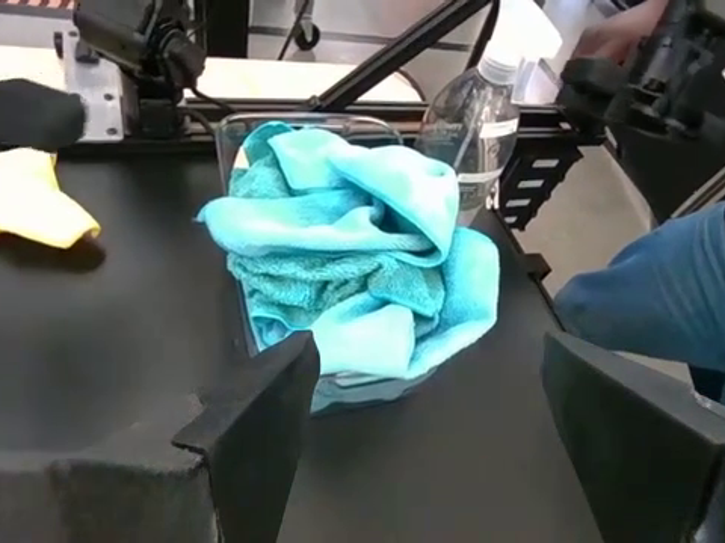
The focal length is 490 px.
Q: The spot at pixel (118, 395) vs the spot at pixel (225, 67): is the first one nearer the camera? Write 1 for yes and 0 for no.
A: 1
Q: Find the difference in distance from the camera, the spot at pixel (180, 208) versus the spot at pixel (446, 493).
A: Roughly 10.6 cm
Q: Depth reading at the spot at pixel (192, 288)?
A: Roughly 43.7 cm
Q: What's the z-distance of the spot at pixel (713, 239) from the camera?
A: Roughly 71.3 cm
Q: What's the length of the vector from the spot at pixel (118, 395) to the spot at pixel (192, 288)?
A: Roughly 10.8 cm
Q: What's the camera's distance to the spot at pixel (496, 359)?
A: Roughly 46.5 cm
